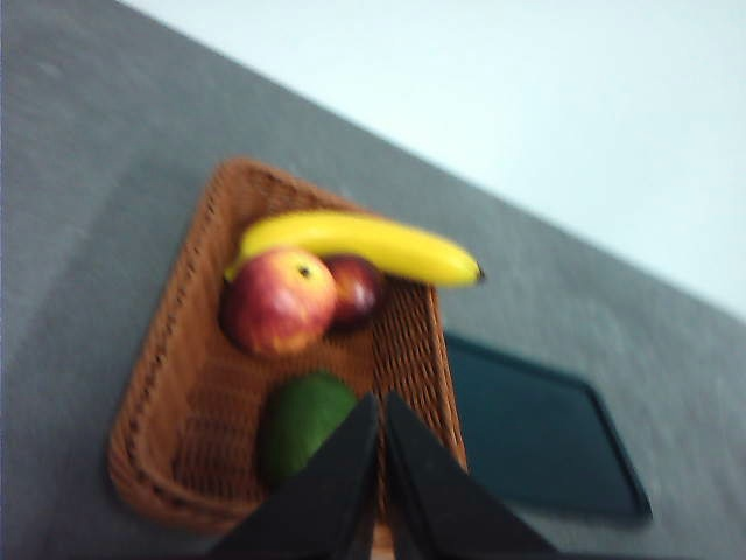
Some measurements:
What planar nudge makes the fingers point straight at the wicker basket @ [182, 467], in cm? Round it. Leave out the unit. Count right and down as positive. (-11, 13)
Relative to my fingertips, how far to the side is the apple @ [281, 298], in cm? Round it. Leave out the unit. Use signs: + is right. -6
Still short of the wicker basket after the jaws advance 30 centimeters straight ahead? Return a boolean. False
Tell me the distance from the viewpoint to the apple @ [281, 298]. (in cm) Round it. Leave out the unit. 33
